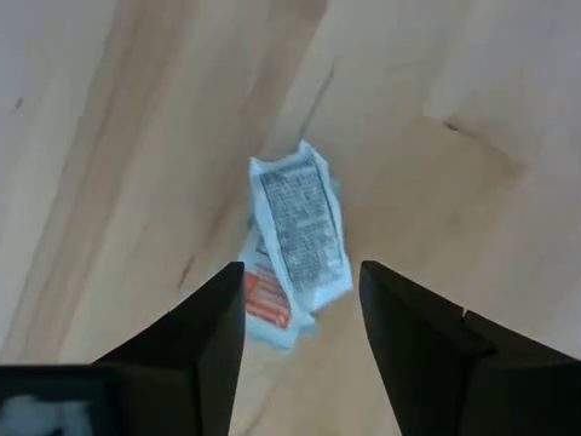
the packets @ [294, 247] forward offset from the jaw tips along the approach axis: 0.03 meters.
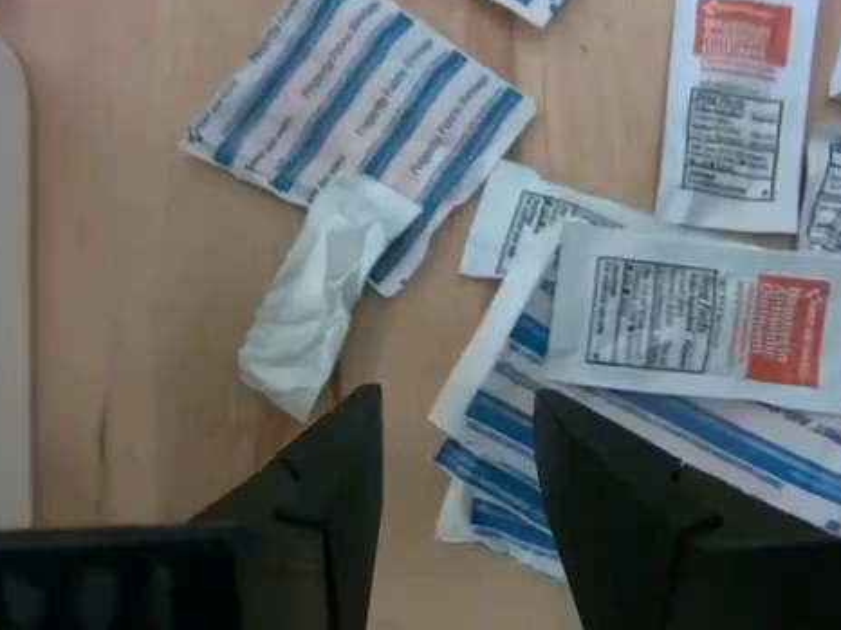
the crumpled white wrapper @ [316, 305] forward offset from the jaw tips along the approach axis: 0.03 meters.
